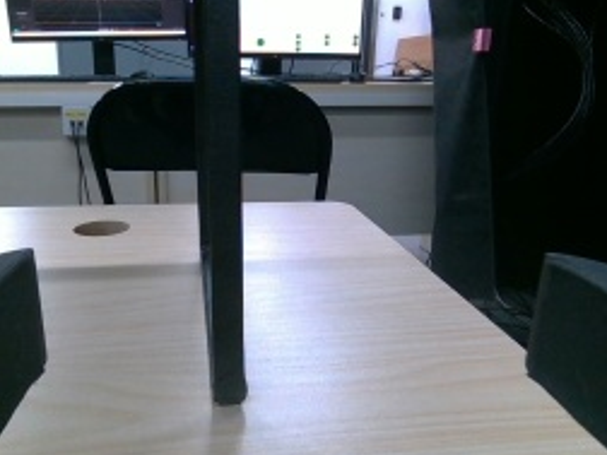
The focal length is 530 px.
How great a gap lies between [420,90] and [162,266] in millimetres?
1422

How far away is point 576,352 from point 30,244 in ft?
1.361

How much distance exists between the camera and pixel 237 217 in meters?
0.195

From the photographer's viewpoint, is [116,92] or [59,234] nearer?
[59,234]

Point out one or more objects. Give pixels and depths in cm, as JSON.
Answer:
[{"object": "black shelf leg", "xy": [217, 191], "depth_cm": 19.0}]

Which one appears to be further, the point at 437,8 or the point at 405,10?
the point at 405,10

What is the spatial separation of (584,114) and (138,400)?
1.275 meters

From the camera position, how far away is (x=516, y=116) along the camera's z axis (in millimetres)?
1318

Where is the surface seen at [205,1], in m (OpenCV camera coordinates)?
(-0.033, -0.076, 0.174)

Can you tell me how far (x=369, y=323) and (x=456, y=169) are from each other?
111.8 cm

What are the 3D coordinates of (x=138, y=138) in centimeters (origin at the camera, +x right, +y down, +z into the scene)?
(-29.1, -15.7, 89.4)

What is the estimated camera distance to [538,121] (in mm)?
1329

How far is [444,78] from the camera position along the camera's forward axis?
1.371 meters

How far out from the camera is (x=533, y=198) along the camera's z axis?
1.353 m

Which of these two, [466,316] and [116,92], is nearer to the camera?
[466,316]

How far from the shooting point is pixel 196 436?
0.200 metres

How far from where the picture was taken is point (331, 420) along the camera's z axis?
8.58 inches

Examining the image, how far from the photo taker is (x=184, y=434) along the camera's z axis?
0.661 ft
